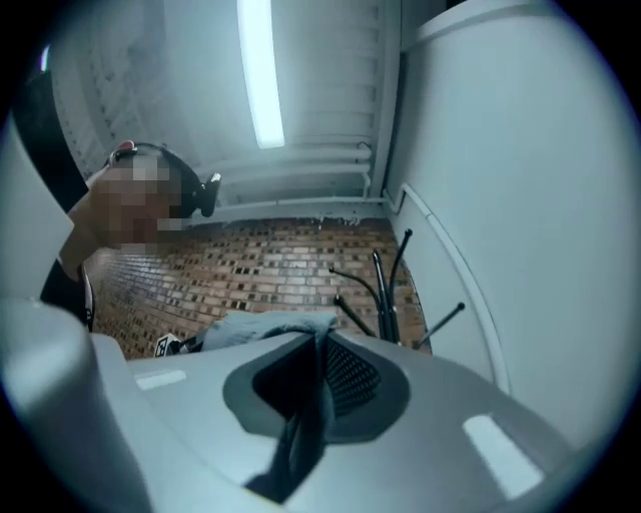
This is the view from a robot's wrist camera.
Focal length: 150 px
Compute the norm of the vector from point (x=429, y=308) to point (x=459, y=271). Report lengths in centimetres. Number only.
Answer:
31.1
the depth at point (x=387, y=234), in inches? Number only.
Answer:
44.7
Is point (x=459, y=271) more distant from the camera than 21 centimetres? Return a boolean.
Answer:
True
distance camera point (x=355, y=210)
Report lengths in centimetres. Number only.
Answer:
135.6
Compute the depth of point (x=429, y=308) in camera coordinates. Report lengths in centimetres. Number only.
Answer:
68.5
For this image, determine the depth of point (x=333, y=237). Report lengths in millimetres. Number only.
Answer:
1131
